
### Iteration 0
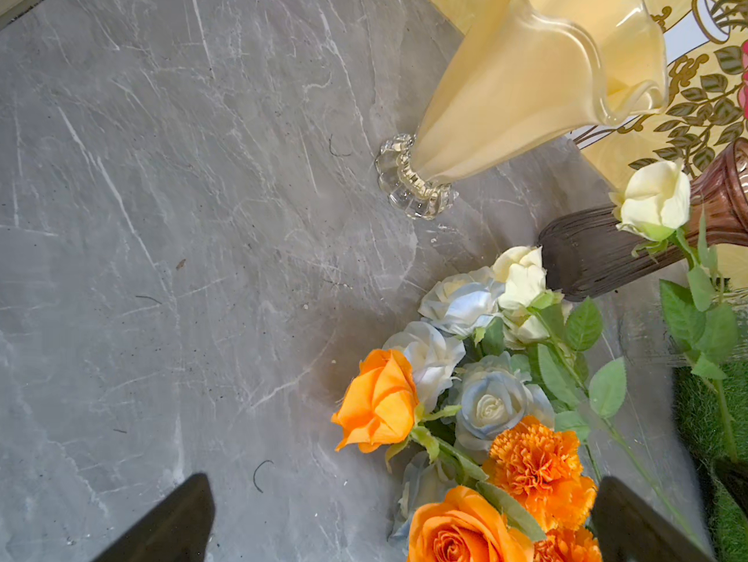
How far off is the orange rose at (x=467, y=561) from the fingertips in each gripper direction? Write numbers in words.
Four centimetres right, fifteen centimetres down and seven centimetres forward.

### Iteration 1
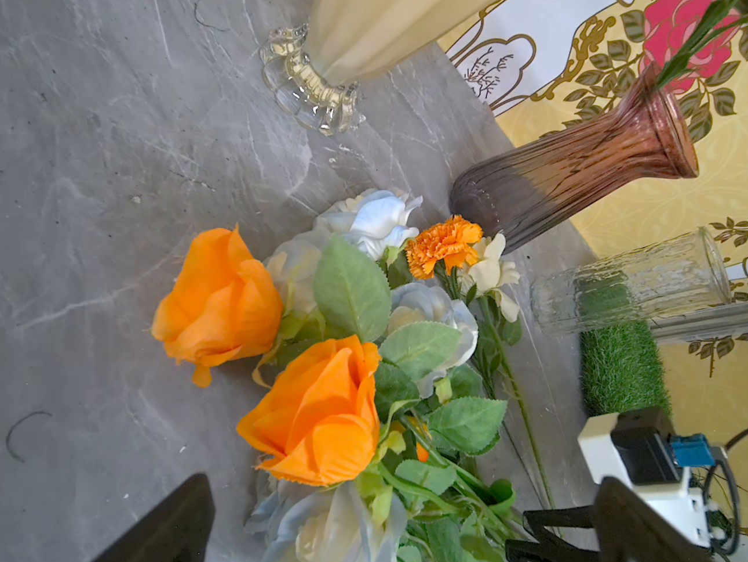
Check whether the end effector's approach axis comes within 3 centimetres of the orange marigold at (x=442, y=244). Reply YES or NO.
NO.
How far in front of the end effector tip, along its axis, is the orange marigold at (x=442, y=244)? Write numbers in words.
Twenty-six centimetres.

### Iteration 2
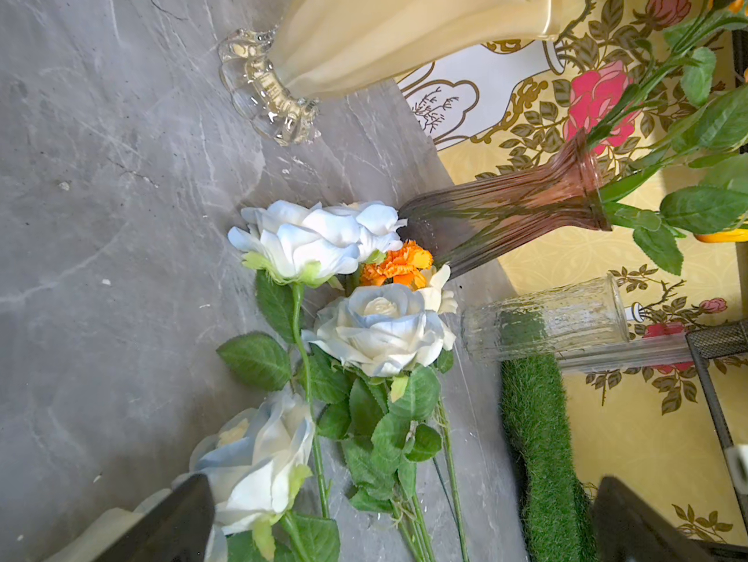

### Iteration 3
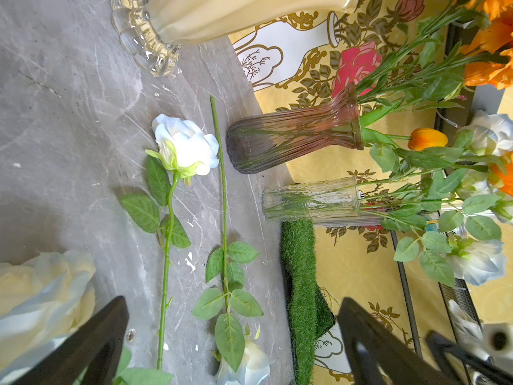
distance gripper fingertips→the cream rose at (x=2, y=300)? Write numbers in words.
Twelve centimetres.
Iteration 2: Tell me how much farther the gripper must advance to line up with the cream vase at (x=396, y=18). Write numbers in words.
Twenty-two centimetres.
